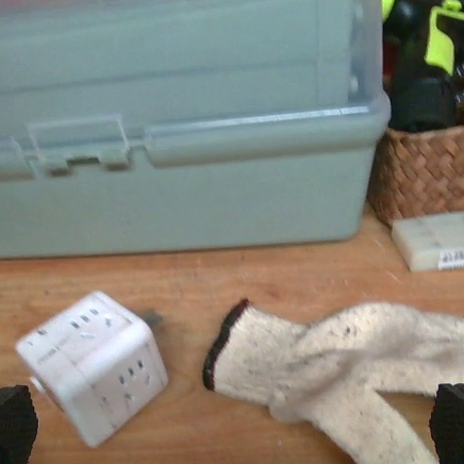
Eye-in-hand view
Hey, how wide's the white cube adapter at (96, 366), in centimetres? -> 5.8
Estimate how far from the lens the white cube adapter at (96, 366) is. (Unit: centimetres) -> 21.0
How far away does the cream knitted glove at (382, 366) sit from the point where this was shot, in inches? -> 8.0
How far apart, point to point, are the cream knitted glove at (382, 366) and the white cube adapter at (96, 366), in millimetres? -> 143
